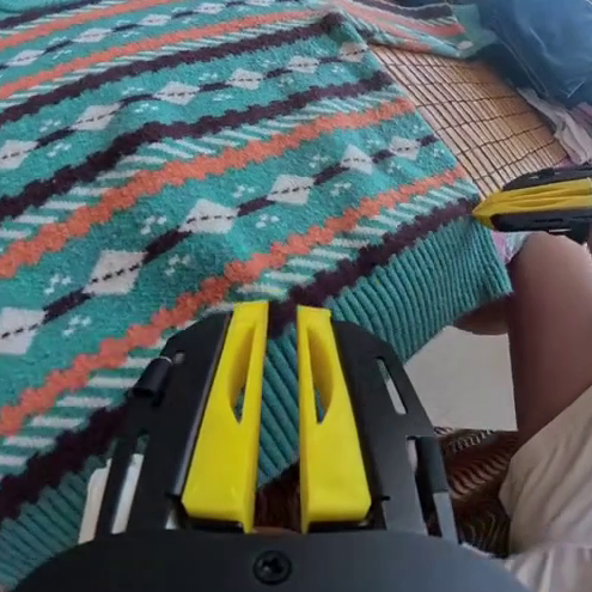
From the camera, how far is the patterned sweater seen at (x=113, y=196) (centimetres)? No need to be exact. about 19cm
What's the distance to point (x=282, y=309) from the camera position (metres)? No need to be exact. about 0.20m
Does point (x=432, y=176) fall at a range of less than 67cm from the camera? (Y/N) Y
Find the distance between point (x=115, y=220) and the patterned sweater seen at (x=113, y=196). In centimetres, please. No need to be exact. about 2cm
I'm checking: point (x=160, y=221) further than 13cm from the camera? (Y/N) Y
